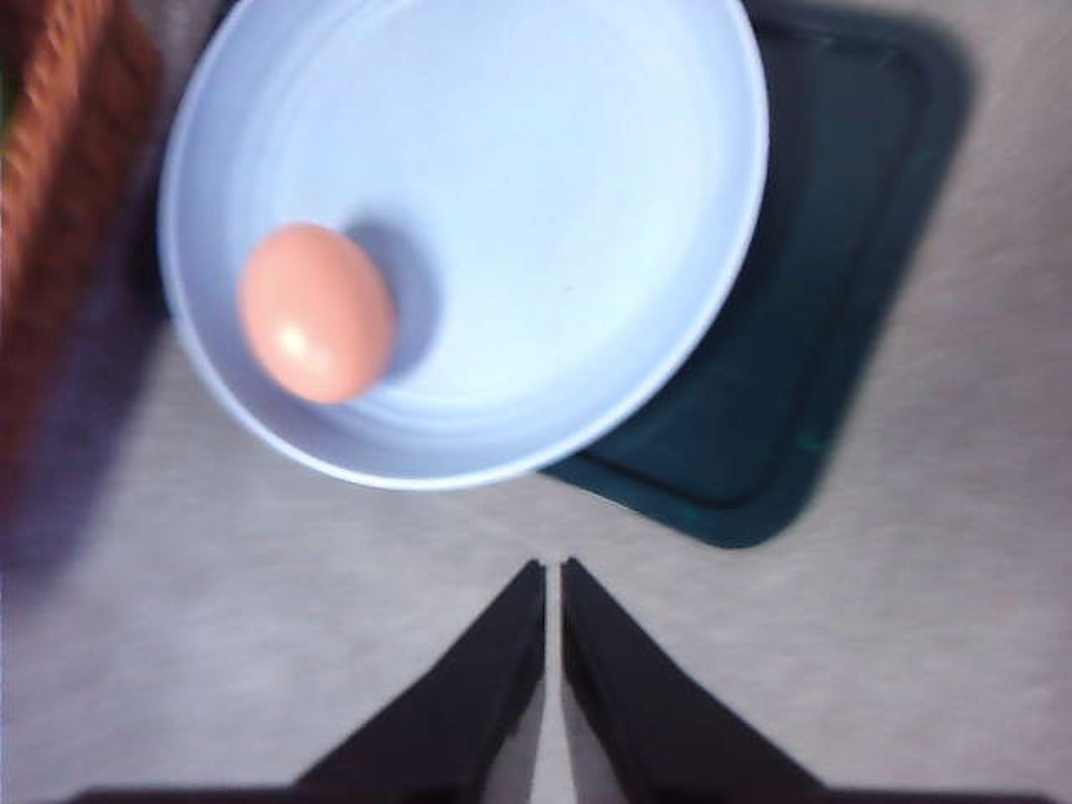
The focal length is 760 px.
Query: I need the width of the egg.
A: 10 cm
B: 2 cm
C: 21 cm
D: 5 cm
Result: D
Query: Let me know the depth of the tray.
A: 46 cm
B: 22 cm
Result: B
